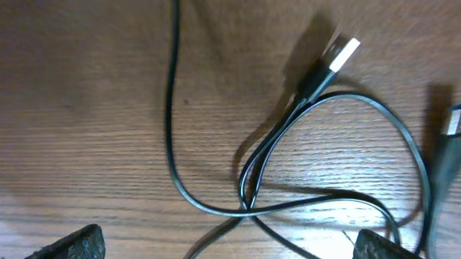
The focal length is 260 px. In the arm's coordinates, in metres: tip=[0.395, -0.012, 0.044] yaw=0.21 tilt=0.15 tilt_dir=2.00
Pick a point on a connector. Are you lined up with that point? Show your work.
Connector: at (458, 120)
Going straight down, the gripper lands at: (234, 183)
Gap right in the picture ≈ 0.102 m
Gap up in the picture ≈ 0.038 m
Picture right, in the arm's axes = (cos(yaw), sin(yaw)) = (cos(0.21), sin(0.21)) = (0.978, 0.208)
Picture up, in the arm's axes = (-sin(yaw), cos(yaw)) = (-0.208, 0.978)
Move = gap right × picture right + gap up × picture up = 0.102 × (0.978, 0.208) + 0.038 × (-0.208, 0.978) = (0.092, 0.058) m
Goal = tip + move = (0.395, -0.012) + (0.092, 0.058) = (0.487, 0.046) m
Length of the move = √(0.092² + 0.058²) = 0.109 m
Lined up (within 0.02 m)? 0.109 ≥ 0.02, so no
